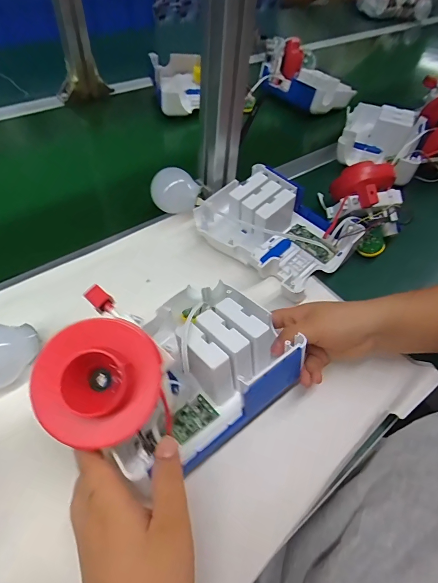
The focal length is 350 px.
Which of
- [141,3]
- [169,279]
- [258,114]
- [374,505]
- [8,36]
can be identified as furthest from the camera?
[141,3]

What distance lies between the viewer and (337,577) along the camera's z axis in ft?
0.75

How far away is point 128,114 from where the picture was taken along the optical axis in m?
0.78

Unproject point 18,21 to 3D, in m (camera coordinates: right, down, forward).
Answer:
(-0.493, -0.665, 0.850)

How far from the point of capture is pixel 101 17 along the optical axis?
3.482 feet

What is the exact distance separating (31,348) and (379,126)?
658 millimetres

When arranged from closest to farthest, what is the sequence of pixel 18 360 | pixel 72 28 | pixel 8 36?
pixel 18 360 → pixel 72 28 → pixel 8 36

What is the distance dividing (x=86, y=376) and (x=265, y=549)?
21.4cm

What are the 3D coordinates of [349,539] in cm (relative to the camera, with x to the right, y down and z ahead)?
(9.2, 17.5, 24.3)

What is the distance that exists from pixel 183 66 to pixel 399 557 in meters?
0.89

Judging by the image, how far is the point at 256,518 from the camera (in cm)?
31.3

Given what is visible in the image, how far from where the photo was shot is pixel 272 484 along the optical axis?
13.02 inches

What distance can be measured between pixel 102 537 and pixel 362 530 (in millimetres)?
174

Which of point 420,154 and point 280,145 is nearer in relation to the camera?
point 420,154

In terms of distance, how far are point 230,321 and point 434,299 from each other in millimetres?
205

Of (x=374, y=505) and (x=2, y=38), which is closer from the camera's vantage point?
(x=374, y=505)

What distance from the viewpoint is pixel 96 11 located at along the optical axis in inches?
41.08

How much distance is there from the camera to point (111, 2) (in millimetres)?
1024

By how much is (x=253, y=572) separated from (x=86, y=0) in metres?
1.39

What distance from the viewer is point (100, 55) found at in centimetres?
114.5

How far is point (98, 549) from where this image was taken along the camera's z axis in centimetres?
20.5

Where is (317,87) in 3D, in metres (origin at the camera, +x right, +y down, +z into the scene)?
(0.194, -0.401, 0.678)
